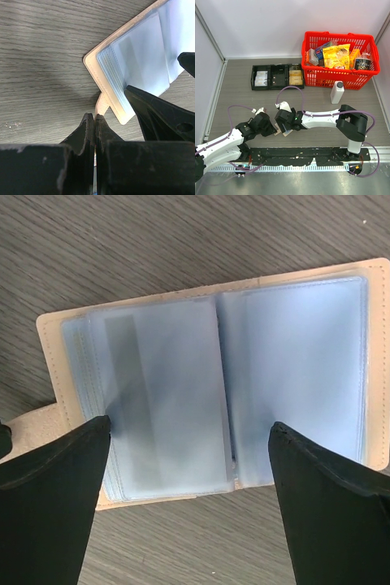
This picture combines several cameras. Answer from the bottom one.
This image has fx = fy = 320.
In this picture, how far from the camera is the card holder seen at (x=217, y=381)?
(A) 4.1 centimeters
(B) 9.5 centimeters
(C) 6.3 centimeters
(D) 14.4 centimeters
D
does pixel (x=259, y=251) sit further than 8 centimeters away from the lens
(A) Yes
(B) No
A
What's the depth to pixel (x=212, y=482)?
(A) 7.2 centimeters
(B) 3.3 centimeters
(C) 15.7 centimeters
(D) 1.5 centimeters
C
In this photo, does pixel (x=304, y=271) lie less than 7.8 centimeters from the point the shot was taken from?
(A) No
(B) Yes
A
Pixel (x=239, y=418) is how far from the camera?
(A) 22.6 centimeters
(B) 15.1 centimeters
B
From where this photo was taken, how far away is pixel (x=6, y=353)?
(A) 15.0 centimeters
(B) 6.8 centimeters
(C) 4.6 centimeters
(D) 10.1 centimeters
A
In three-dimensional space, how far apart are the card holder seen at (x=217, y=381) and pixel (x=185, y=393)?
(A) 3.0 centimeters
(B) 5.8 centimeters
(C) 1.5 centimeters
C
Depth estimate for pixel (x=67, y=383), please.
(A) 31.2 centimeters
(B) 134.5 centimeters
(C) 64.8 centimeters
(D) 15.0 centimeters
D
